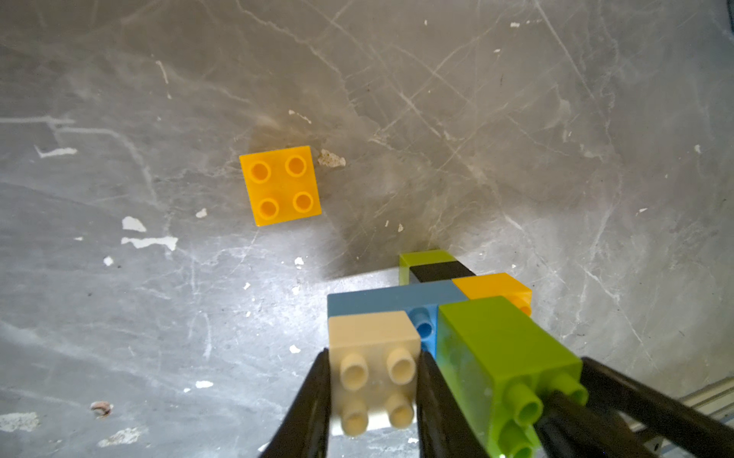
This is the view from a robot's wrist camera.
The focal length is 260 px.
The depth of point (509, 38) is 152 mm.
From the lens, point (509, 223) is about 183 mm away.
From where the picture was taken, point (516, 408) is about 74 mm away.
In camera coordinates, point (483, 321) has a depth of 100 mm.
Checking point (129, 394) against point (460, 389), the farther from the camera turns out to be point (129, 394).
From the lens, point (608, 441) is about 66 mm away.
